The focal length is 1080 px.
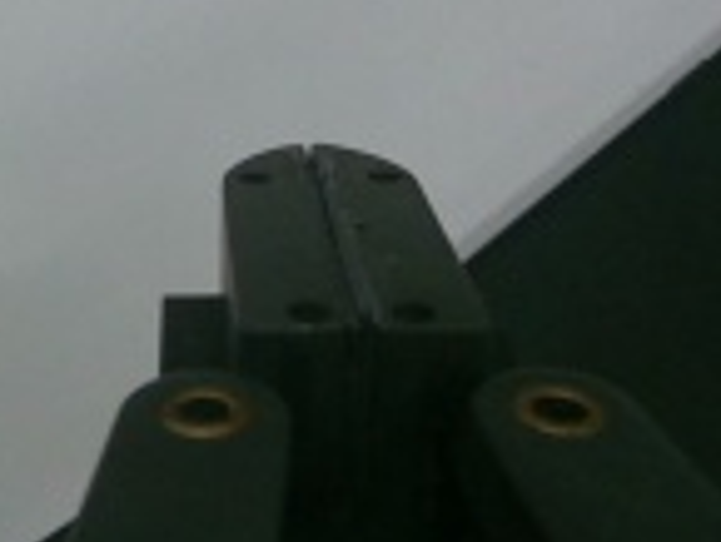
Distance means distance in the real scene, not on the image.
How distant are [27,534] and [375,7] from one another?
0.112 metres

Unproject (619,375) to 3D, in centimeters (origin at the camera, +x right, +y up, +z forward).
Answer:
(3.7, -1.5, 16.6)

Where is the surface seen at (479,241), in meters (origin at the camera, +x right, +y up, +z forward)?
(0.018, 0.005, 0.179)

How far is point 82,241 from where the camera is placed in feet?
0.563

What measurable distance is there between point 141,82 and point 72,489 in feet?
0.244

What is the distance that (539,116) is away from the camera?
0.629 ft

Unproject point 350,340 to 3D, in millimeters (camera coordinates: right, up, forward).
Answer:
(-1, -5, 78)

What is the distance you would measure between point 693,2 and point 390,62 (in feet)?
0.196

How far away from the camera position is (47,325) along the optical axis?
0.164 meters

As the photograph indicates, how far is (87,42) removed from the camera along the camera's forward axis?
192 millimetres

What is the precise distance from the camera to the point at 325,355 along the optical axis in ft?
0.254

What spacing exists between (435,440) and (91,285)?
100mm

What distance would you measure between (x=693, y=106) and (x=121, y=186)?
0.099 metres

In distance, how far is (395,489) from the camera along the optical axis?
0.264ft

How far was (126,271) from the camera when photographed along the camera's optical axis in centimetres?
17.0

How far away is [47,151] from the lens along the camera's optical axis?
179 mm

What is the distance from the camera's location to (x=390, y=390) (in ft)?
0.258

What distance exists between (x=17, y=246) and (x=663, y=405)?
0.331ft
